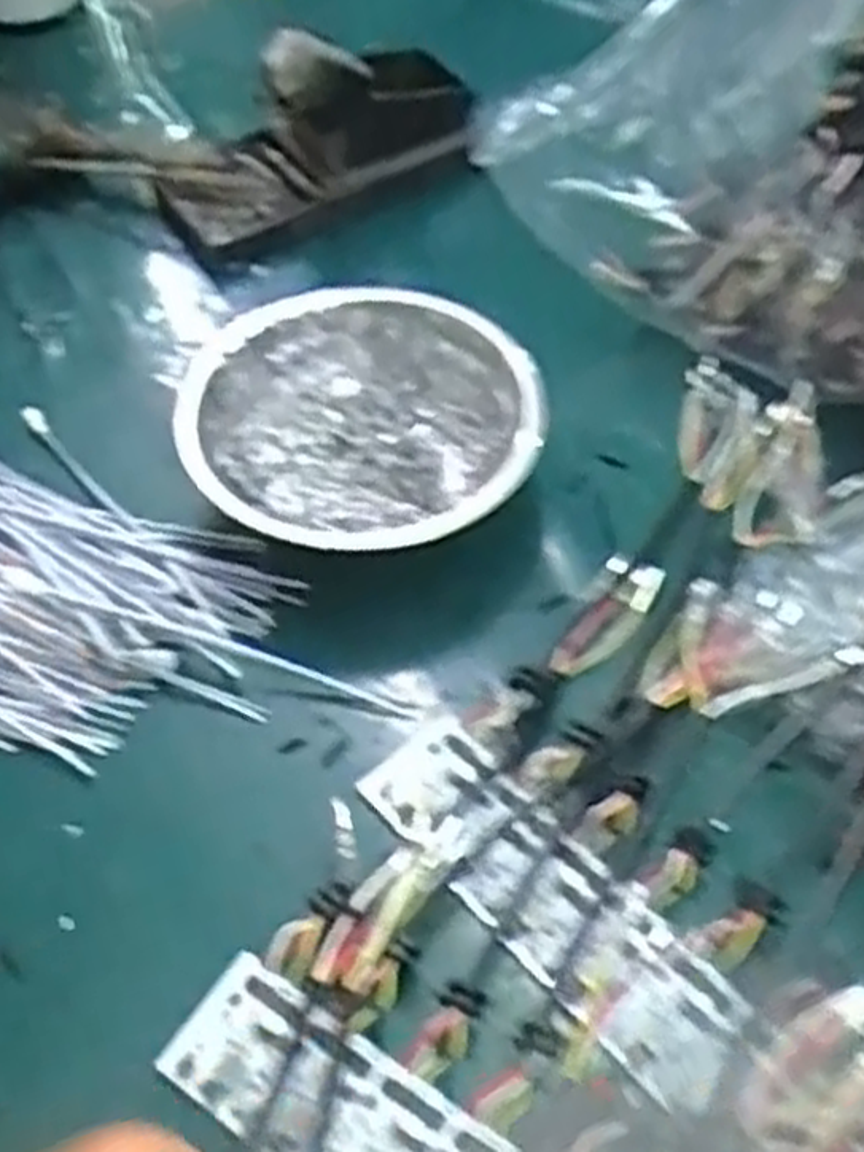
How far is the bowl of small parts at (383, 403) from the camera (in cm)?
45.4
